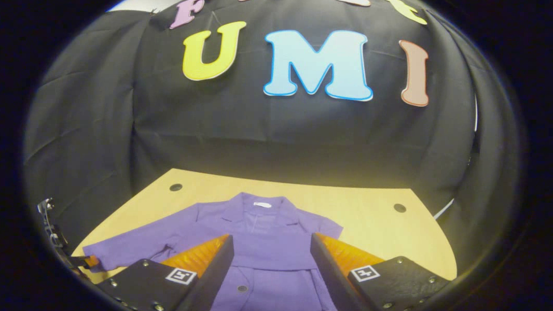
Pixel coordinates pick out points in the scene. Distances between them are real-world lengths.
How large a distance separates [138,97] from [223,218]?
36.89 inches

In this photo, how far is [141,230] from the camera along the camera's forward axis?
288mm

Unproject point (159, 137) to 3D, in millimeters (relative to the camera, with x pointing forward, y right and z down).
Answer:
(672, -577, -107)

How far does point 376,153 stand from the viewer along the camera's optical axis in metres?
0.52

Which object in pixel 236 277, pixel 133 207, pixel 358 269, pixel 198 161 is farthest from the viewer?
pixel 198 161

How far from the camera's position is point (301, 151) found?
1.866 ft

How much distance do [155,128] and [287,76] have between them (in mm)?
675

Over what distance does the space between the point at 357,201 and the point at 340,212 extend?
9.8 centimetres

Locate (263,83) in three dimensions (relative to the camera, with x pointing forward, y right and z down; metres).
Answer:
(0.511, -0.043, -0.277)

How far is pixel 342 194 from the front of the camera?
54.8 cm

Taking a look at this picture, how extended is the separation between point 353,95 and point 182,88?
25.92 inches

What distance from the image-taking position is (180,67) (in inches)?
22.01

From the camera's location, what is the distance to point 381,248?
29.9 centimetres

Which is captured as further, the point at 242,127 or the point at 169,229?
the point at 242,127

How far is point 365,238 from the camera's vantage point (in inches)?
13.53

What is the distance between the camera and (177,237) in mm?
300

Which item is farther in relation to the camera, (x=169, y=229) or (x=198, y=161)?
(x=198, y=161)

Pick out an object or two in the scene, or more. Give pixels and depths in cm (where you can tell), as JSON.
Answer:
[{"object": "black cloth wall", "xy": [276, 136], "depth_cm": 56.5}, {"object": "light wooden table", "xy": [384, 229], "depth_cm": 35.8}, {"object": "purple button-front garment", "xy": [271, 291]}]
